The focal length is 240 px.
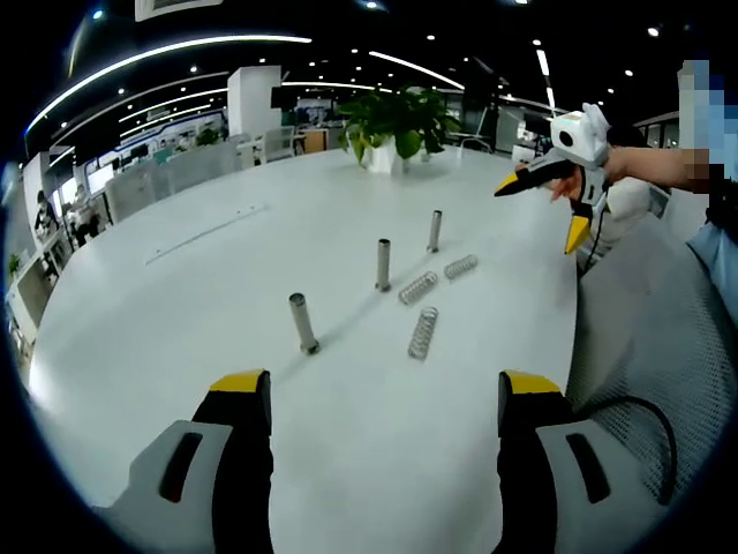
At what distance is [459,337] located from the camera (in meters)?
0.209

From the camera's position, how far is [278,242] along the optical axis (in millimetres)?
346

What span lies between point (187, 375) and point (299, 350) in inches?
4.48

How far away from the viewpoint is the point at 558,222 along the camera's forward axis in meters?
0.479

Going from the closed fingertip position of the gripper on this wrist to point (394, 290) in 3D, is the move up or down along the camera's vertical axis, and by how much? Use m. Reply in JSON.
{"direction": "up", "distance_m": 0.036}

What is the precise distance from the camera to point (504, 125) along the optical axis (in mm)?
4607

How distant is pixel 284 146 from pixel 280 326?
3.317 m

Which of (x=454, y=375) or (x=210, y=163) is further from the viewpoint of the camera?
(x=210, y=163)

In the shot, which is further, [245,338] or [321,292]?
[321,292]

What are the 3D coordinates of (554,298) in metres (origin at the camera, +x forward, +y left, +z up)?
(0.251, -0.222, -0.036)

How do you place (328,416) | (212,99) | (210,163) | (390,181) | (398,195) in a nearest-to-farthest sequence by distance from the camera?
(328,416), (398,195), (390,181), (210,163), (212,99)

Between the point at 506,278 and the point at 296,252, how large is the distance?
283 millimetres

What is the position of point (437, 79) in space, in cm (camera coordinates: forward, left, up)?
(465.0, -147.0, 480.4)

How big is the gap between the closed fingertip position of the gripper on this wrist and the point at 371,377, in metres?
0.065

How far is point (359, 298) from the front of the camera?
25.2 cm

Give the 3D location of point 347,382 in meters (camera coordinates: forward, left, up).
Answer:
(0.170, 0.024, -0.086)

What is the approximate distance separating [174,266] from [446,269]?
40.7 cm

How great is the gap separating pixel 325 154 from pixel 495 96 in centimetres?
158.1

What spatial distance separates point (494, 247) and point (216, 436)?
1.281ft

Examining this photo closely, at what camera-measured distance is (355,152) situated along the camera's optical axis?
712mm

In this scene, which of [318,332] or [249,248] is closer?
[318,332]

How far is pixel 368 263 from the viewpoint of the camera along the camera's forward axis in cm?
30.4

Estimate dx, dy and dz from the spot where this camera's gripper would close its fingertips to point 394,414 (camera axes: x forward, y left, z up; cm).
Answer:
(3.4, -0.7, -4.3)

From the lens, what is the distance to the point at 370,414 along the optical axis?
0.149m

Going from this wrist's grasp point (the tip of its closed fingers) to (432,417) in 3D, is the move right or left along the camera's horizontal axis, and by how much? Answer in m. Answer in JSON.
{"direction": "right", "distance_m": 0.034}

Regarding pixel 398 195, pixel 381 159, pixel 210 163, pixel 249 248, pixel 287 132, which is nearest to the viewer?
pixel 249 248

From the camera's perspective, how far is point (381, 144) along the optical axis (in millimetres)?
666
